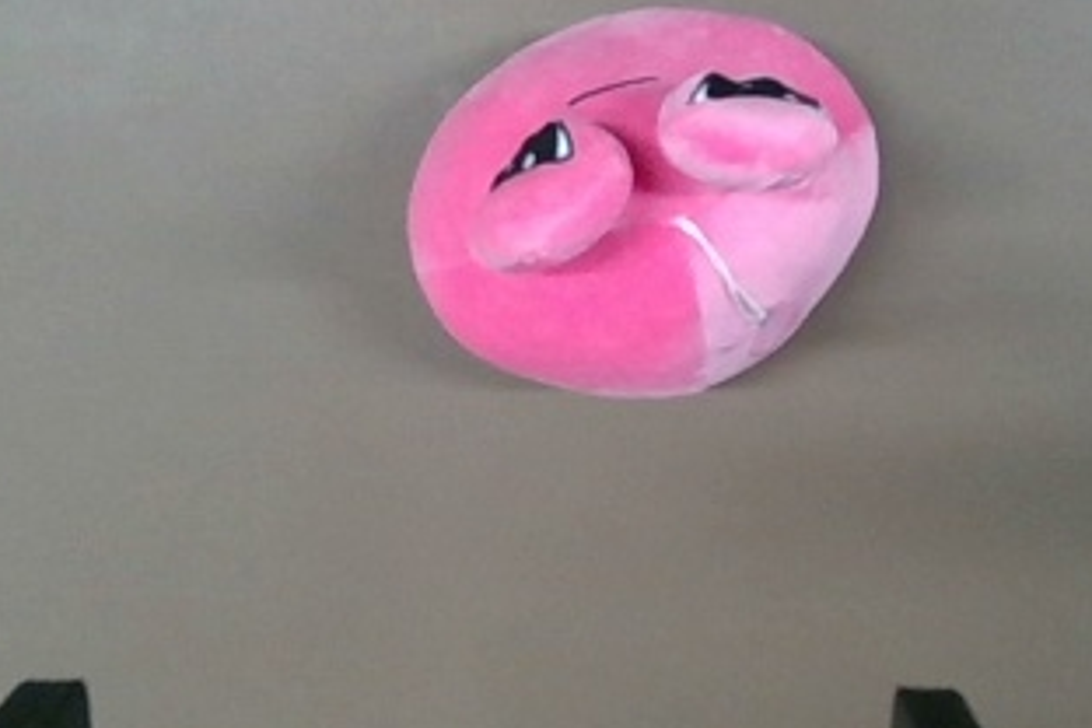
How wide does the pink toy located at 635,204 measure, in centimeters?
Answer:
18.1 centimetres.
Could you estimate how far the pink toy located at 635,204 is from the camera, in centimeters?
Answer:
46.4 centimetres.
